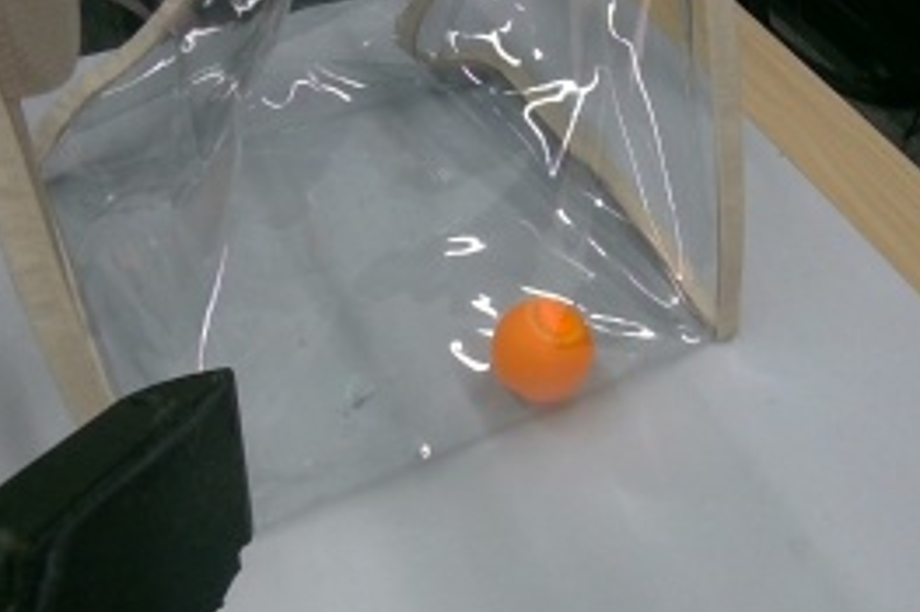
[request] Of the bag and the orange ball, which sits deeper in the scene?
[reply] The bag
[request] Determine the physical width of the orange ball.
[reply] 38 mm
